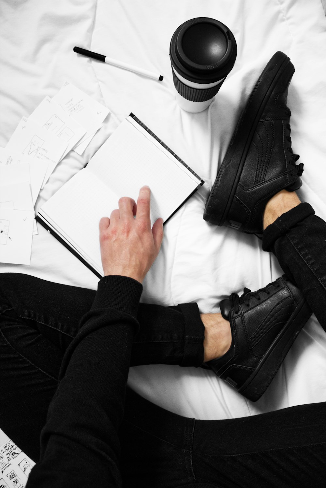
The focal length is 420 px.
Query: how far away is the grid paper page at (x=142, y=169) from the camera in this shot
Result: 67 cm
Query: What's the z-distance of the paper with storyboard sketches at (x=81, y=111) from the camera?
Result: 68 cm
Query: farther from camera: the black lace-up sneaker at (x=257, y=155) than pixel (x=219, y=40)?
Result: yes
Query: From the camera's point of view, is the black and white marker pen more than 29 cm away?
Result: yes
